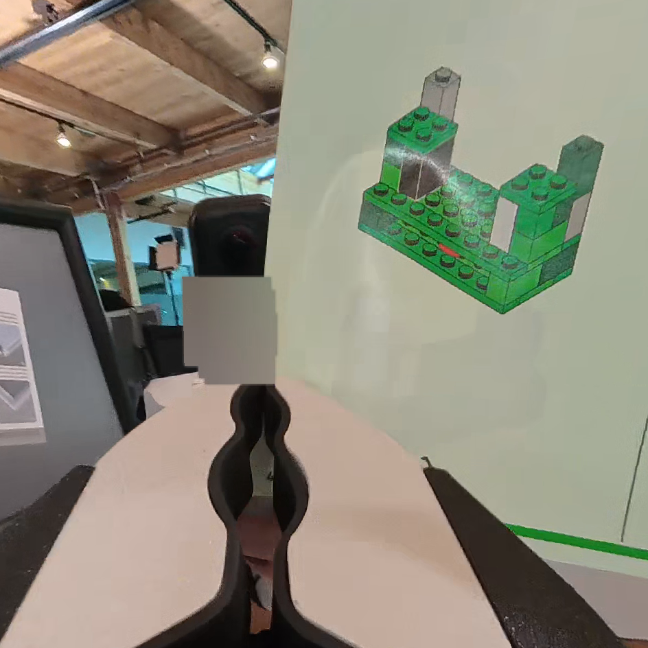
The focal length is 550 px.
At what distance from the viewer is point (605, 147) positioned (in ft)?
0.432

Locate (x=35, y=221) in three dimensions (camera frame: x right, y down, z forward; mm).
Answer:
(-296, -100, 556)

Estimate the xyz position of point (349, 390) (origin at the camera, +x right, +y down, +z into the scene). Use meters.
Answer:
(0.005, 0.017, 0.136)

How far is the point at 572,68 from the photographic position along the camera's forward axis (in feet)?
0.425

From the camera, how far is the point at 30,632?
58mm

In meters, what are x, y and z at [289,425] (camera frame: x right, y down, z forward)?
(-0.007, 0.020, 0.103)

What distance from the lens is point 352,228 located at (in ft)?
0.433

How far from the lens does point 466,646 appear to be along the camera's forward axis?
0.063 meters

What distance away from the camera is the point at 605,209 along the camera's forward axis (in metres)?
0.134

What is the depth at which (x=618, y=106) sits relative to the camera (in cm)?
13.0

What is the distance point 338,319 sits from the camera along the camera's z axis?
5.24 inches

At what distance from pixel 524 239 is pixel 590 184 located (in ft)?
0.054

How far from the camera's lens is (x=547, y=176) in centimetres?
13.2
